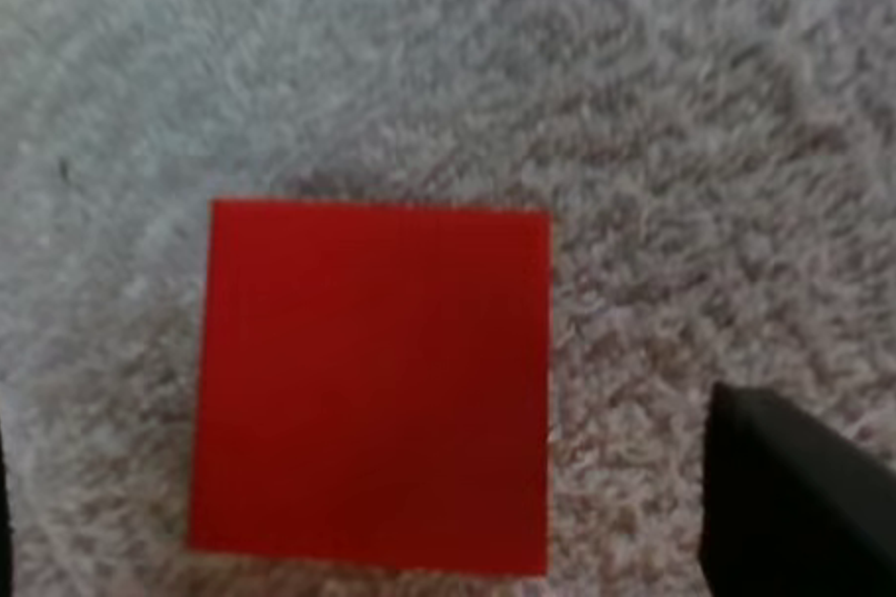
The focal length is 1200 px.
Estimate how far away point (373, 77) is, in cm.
18.0
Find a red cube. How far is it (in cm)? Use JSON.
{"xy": [373, 428], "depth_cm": 13.2}
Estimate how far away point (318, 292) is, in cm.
13.6
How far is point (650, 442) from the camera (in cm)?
16.5
